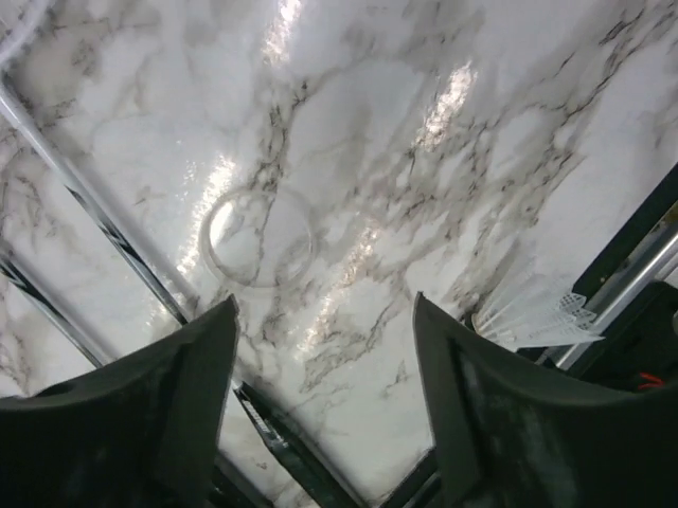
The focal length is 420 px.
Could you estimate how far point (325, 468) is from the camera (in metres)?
0.302

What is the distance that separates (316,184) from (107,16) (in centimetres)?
12.6

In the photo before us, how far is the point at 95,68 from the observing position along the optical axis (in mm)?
201

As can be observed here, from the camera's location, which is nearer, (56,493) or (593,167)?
(56,493)

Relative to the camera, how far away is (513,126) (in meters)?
0.223

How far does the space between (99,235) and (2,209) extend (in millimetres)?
51

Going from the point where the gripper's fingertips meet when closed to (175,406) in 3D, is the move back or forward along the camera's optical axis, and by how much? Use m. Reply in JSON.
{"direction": "back", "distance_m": 0.041}

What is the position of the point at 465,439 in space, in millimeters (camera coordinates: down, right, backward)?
(49, 33, -111)

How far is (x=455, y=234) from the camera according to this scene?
9.72 inches

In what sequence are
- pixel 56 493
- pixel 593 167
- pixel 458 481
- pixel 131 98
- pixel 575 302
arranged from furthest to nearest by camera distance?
pixel 575 302
pixel 593 167
pixel 131 98
pixel 458 481
pixel 56 493

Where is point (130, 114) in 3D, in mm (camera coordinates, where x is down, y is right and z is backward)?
(-72, -108, -211)

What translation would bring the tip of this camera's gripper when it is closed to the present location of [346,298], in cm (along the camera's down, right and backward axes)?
(0.7, 0.9, -11.2)

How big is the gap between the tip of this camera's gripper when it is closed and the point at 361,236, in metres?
0.102

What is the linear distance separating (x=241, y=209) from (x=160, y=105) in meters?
0.066

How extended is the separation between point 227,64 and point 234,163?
0.049 metres

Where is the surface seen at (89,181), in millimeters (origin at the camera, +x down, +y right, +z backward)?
(-41, -137, -223)

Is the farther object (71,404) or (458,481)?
(458,481)

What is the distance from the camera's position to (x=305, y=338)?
0.272 m

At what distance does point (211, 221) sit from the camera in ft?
0.776

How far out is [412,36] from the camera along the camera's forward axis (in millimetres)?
203

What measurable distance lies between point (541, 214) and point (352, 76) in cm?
13.5

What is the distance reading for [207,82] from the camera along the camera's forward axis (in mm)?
207

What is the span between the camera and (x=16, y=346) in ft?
0.865

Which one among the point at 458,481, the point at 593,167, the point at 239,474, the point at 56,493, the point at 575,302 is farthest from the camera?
the point at 239,474

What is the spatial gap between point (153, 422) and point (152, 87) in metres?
0.173

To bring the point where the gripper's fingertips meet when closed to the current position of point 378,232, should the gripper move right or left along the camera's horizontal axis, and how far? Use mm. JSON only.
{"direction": "right", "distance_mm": 28}

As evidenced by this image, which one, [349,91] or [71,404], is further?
[349,91]
